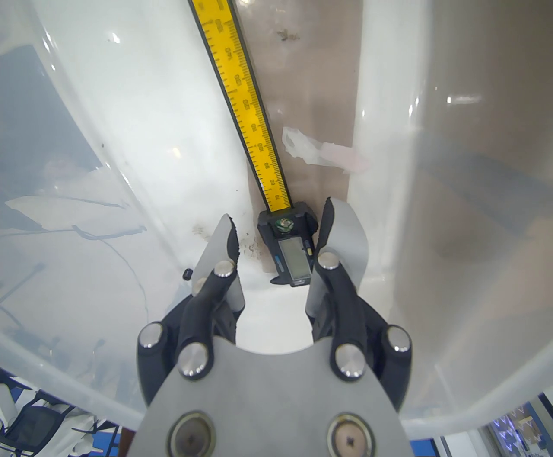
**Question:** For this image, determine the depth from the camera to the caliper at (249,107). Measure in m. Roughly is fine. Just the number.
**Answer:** 0.09

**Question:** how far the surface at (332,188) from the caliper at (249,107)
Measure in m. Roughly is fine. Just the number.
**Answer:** 0.06

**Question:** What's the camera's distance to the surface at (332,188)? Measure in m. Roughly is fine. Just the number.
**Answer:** 0.12

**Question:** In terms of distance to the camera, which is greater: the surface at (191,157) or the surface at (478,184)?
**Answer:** surface at (191,157)

